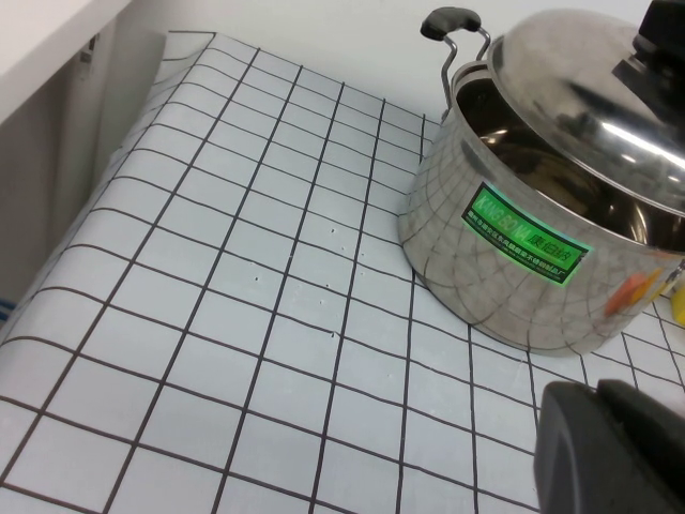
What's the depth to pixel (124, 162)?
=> 512 millimeters.
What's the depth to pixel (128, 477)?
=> 326 millimeters.
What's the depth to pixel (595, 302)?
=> 463 millimeters.
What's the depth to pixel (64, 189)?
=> 808 millimeters.
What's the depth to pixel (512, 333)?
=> 495 millimeters.
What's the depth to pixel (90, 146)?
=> 770 millimeters.
